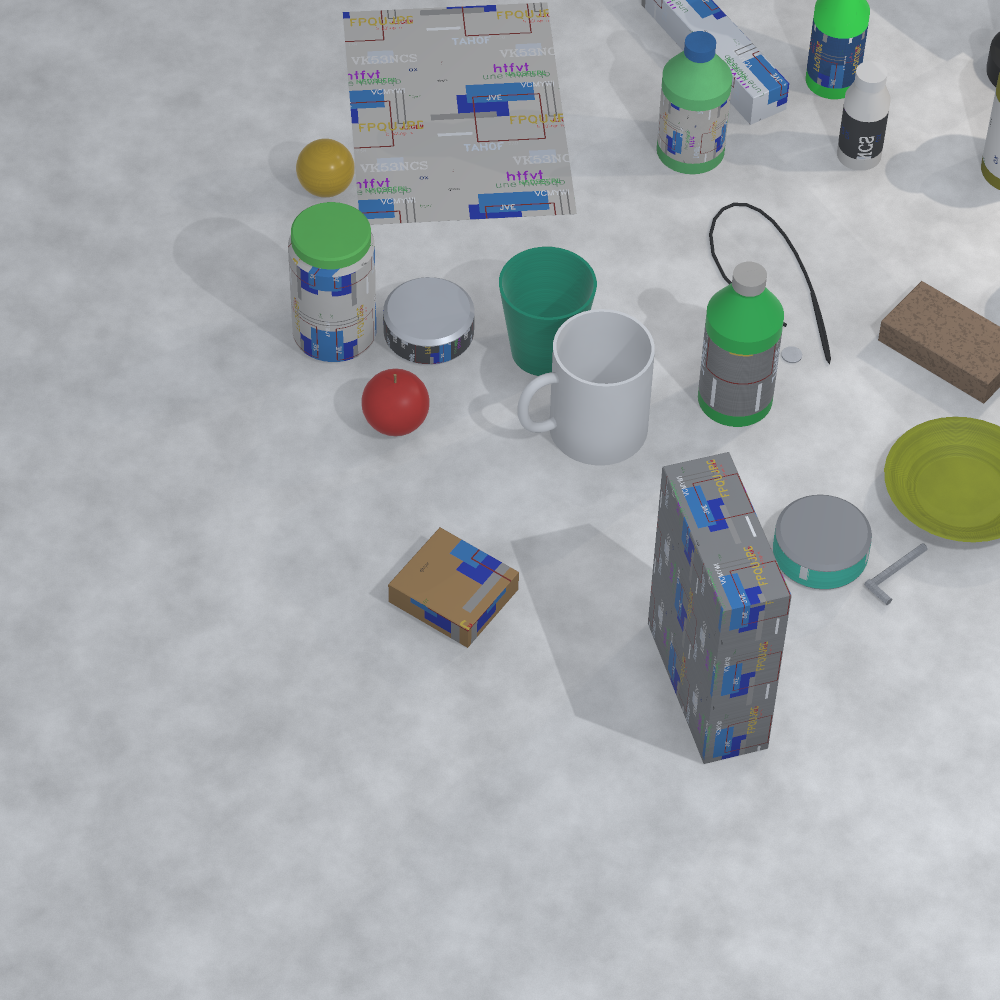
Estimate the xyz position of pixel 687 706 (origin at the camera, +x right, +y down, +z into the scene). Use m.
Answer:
(0.159, 0.175, 2.647)

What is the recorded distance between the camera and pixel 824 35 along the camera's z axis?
3.065 meters

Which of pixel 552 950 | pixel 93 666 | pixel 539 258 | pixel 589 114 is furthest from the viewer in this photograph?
pixel 589 114

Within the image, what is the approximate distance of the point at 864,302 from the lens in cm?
295.9

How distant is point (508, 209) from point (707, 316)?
12.56 inches

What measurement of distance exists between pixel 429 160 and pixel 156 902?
0.866 metres

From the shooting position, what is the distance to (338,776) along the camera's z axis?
262.2 centimetres

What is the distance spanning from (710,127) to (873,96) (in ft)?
0.520

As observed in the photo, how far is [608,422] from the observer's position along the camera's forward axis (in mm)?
2784

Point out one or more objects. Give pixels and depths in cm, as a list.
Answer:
- jar [332,282]: 280.7 cm
- coin [791,354]: 291.5 cm

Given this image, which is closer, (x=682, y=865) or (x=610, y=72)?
(x=682, y=865)

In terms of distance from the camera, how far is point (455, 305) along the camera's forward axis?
290.1 centimetres

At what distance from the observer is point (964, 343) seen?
289.1cm

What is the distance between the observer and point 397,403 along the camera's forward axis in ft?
9.207

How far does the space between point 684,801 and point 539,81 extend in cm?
85.8

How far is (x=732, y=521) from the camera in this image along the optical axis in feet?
8.254

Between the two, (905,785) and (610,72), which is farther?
(610,72)

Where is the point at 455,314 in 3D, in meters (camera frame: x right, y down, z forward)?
(-0.041, -0.172, 2.894)
